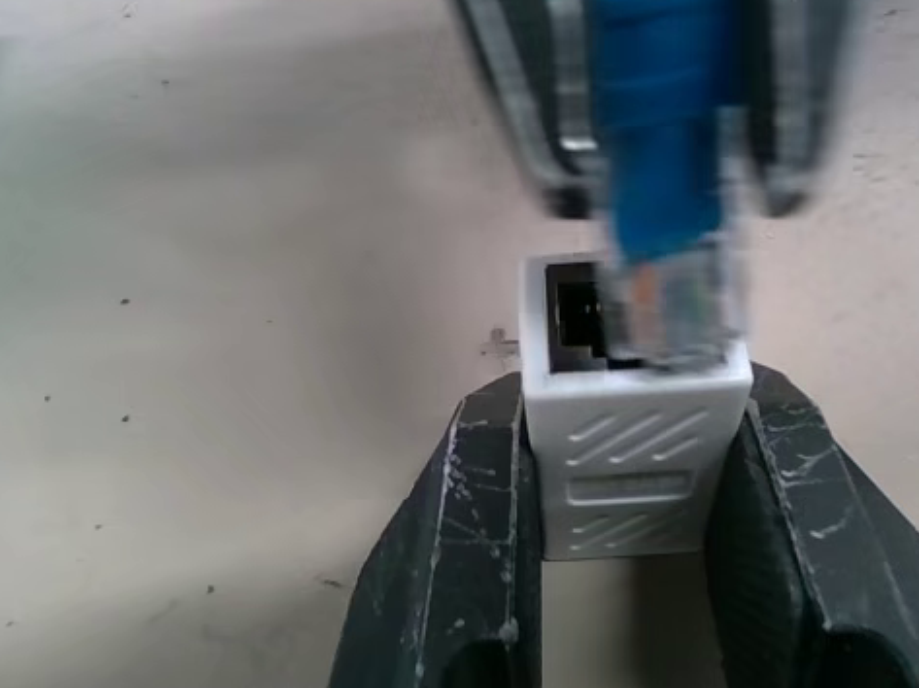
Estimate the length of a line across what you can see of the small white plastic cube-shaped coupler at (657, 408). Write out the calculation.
True size ≈ 2.1 cm
Edge pixels: (525, 408), (745, 408)
Apparent size = 745 − 525 = 220 px
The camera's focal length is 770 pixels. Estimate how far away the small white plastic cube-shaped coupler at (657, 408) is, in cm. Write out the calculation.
Distance = focal length × true size ÷ apparent size = 770 × 2.1 ÷ 220 = 7.3 cm
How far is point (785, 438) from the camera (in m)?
0.07
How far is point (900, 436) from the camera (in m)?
0.10
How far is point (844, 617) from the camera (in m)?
0.06
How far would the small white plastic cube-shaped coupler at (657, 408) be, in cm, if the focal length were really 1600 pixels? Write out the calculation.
Distance = focal length × true size ÷ apparent size = 1600 × 2.1 ÷ 220 = 15.3 cm
